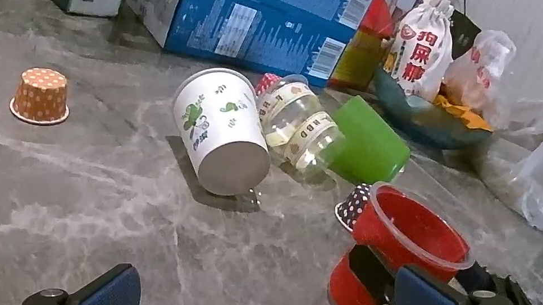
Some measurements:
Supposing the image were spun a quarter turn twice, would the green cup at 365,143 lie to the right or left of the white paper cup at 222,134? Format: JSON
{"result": "left"}
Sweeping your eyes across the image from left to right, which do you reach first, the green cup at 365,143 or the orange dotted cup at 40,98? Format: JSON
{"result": "the orange dotted cup"}
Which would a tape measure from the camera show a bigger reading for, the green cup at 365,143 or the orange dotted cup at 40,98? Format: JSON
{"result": "the green cup"}
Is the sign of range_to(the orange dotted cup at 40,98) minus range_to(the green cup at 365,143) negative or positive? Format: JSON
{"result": "negative"}
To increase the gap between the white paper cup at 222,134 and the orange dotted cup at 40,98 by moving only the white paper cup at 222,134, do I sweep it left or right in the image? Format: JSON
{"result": "right"}
